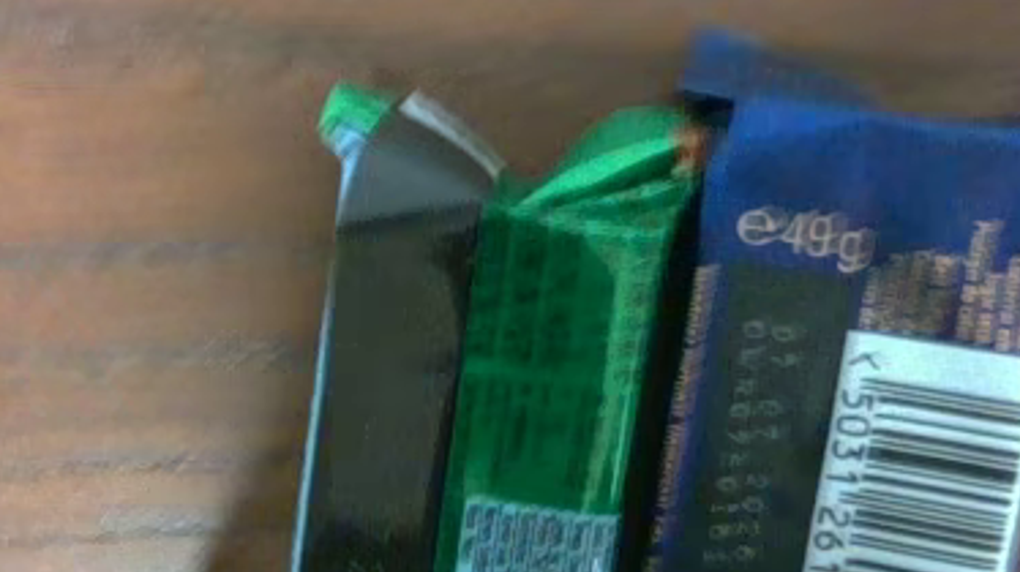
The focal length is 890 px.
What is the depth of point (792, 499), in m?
0.071
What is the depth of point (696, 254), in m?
0.070
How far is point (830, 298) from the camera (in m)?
0.068
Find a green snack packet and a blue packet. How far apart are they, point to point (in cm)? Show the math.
Green snack packet: at (582, 224), depth: about 7.0 cm
Blue packet: at (890, 221), depth: about 6.7 cm
Offset in the image plane: about 2.3 cm
Depth offset = 7.0 - 6.7 = 0.3 cm
Distance = sqrt(offset in the image plane^2 + depth offset^2) = sqrt(2.3^2 + 0.3^2) = 2.3 cm
